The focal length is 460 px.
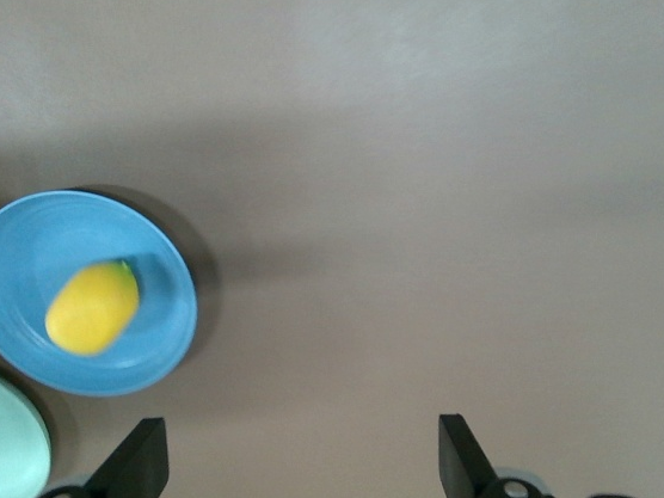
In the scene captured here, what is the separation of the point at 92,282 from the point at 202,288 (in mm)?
96

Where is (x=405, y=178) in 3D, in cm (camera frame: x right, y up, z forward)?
(6.5, 6.3, 41.1)

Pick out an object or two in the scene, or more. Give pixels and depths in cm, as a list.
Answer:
- table (450,204): 41.9 cm
- blue plate (22,240): 41.1 cm
- lemon (93,308): 38.1 cm

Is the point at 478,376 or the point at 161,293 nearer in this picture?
the point at 161,293

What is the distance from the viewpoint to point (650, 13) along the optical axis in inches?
14.57

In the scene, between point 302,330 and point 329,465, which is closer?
point 302,330

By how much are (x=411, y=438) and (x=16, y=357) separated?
406 mm

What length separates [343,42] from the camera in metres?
0.38

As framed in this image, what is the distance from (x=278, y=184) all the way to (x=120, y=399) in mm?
287

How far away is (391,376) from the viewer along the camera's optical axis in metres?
0.48

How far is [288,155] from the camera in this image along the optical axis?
40.4 cm

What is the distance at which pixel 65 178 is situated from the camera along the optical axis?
0.41 metres

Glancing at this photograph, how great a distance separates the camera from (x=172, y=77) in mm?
382

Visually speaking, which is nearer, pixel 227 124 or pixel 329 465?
pixel 227 124

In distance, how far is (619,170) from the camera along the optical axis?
41.1cm

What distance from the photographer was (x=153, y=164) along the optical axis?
1.329ft

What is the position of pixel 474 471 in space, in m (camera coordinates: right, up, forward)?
(0.036, -0.056, 0.115)

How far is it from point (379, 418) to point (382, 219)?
8.72 inches
